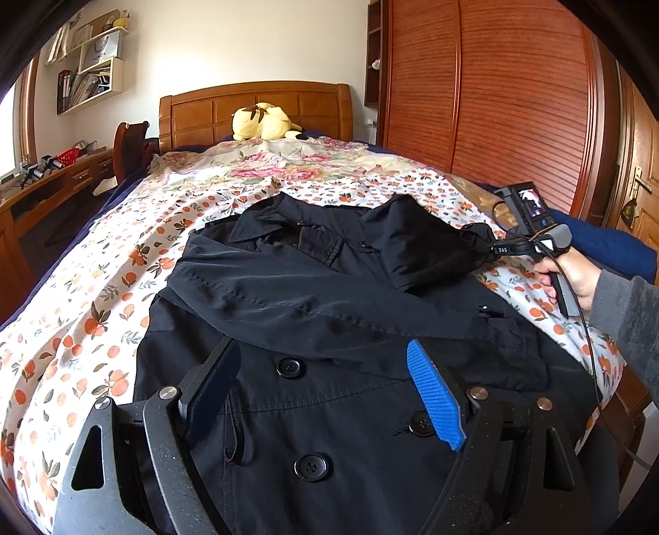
<question>Find the wooden wardrobe and give the pixel. (Use None if it's out of view.)</question>
<answer>(494, 103)</answer>
<question>Point to a yellow plush toy, then give the depth in centimetres. (Use None if it's out of view.)</question>
<answer>(264, 122), 133.7 cm</answer>
<question>Point to a black coat. (Use None if it's out of view.)</question>
<answer>(330, 313)</answer>
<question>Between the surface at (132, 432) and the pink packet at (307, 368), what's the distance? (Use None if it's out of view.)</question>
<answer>None</answer>
